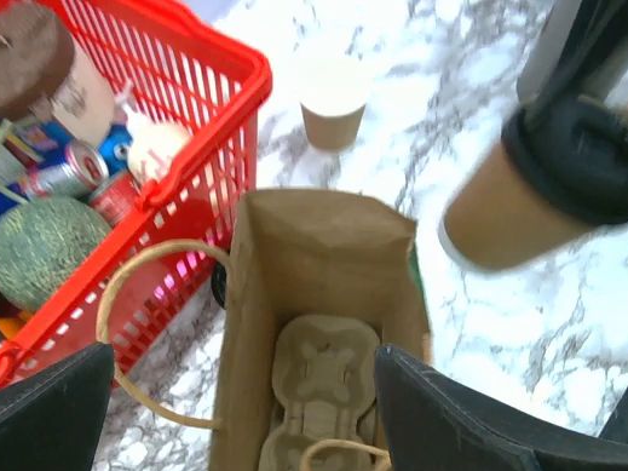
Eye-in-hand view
Question: In the direction the gripper is pointing, how far off is the paper bag seen at (x=314, y=251)?
Answer: 16.3 centimeters.

Question: If you want to line up with the paper bag seen at (x=314, y=251), is it a left or a right move?
Answer: Right.

Question: How far forward, along the gripper's axis, is the melon seen at (x=42, y=239) from the tips of the jaws?
Answer: 23.0 centimeters.

Question: Do I correct left or right to get aligned with the melon seen at (x=42, y=239)?
Answer: Left.

